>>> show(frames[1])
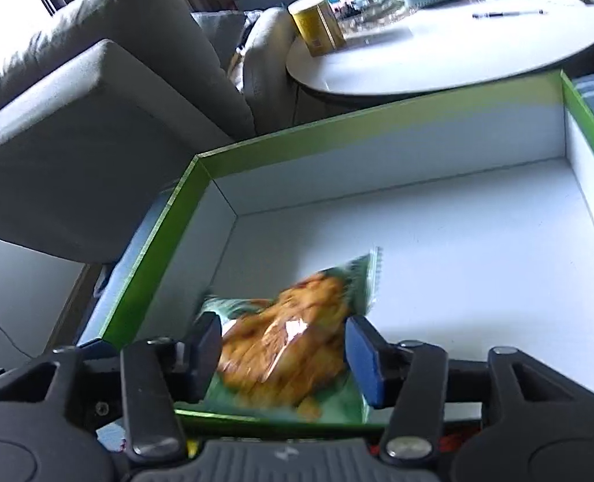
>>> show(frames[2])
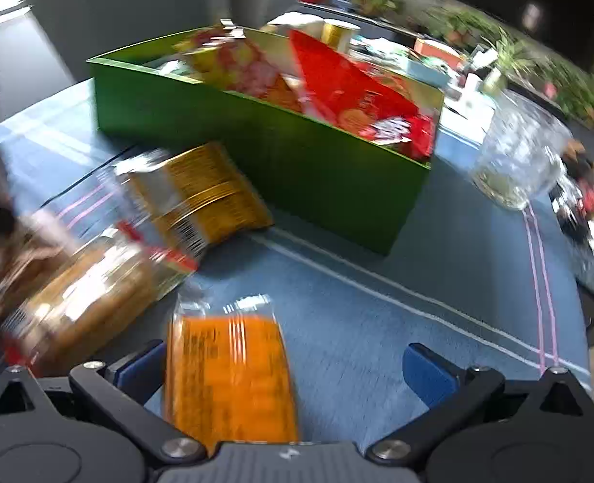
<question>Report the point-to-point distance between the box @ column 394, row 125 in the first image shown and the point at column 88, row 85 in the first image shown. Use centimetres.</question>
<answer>Looks like 30.2 cm.</answer>
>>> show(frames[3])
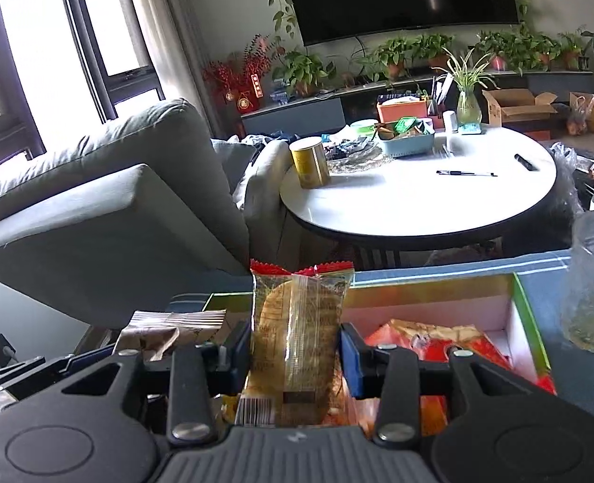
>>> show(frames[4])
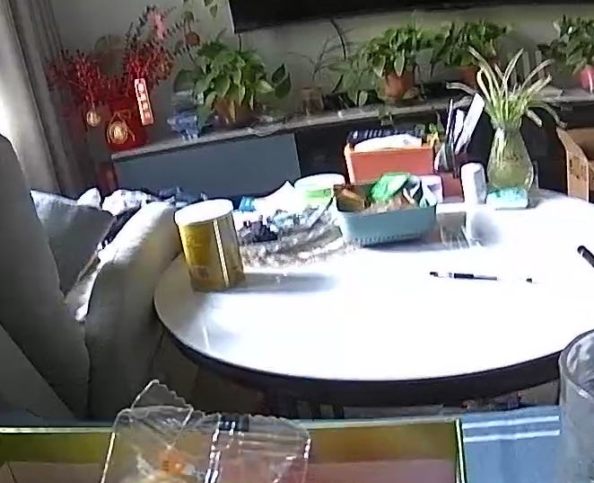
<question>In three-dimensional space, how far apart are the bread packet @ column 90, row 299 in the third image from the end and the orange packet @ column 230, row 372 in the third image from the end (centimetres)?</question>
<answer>approx 7.1 cm</answer>
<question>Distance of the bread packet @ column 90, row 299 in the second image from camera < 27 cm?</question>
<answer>yes</answer>
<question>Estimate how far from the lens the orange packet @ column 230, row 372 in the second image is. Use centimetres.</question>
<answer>Looks like 9.4 cm.</answer>
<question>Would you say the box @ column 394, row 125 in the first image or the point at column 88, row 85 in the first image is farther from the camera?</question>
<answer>I'd go with the point at column 88, row 85 in the first image.</answer>
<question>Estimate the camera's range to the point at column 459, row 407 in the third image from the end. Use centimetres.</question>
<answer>It's about 6.6 cm away.</answer>
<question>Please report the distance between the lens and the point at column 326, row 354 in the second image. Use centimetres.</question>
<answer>I'd estimate 15.3 cm.</answer>
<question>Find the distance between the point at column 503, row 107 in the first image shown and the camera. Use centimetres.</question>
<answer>The point at column 503, row 107 in the first image shown sits about 22.2 cm away.</answer>
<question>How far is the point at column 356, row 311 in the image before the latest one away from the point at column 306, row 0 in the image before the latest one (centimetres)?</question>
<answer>Close to 211.6 cm.</answer>
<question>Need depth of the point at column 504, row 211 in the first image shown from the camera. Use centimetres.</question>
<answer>Its depth is about 23.1 cm.</answer>
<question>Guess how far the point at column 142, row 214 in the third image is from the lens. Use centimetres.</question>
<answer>Roughly 38.9 cm from the viewpoint.</answer>
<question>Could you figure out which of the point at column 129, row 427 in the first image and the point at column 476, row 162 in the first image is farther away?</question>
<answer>The point at column 476, row 162 in the first image, I'd say.</answer>
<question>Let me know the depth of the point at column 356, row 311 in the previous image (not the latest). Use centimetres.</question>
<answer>It's 26.4 cm away.</answer>
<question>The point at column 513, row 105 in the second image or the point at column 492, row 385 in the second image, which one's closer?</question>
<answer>Pretty sure it's the point at column 492, row 385 in the second image.</answer>
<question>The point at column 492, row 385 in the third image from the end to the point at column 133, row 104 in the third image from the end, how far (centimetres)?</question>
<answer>Looks like 25.5 cm.</answer>
